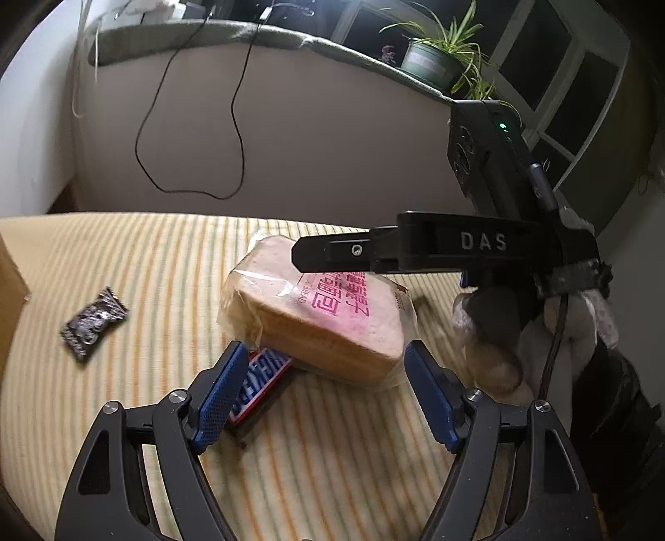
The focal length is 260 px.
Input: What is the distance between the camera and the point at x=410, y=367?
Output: 0.109m
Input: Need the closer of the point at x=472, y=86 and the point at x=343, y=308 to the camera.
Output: the point at x=343, y=308
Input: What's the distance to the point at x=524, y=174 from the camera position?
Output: 0.091m
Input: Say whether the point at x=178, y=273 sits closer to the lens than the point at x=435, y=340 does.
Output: yep
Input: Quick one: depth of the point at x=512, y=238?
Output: 0.080m
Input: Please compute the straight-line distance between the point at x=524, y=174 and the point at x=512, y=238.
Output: 0.045m
